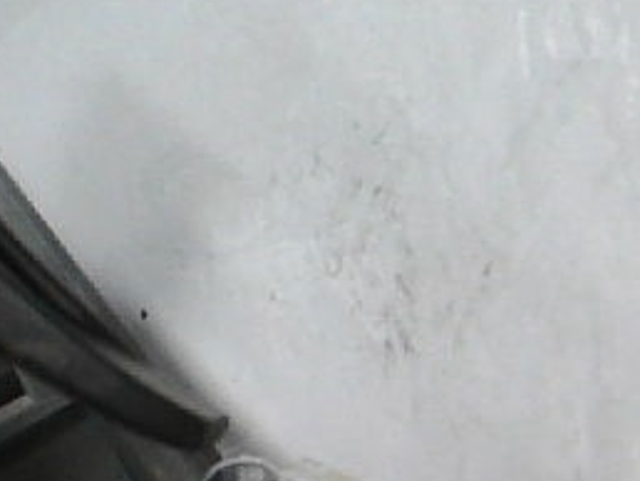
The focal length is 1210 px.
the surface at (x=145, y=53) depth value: 31.2 centimetres
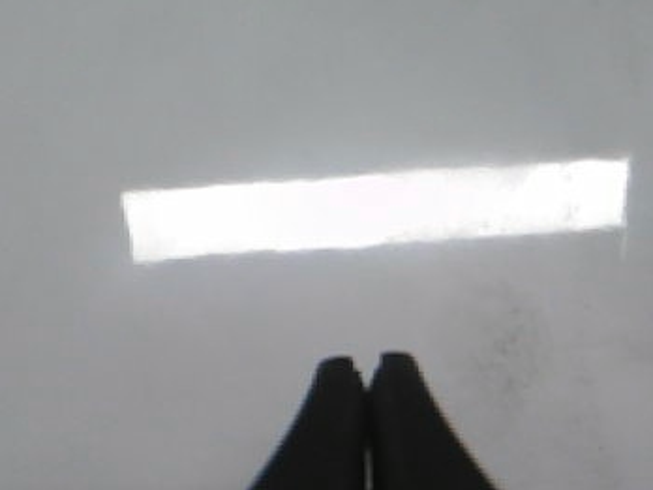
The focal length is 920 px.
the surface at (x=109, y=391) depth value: 25.7 centimetres
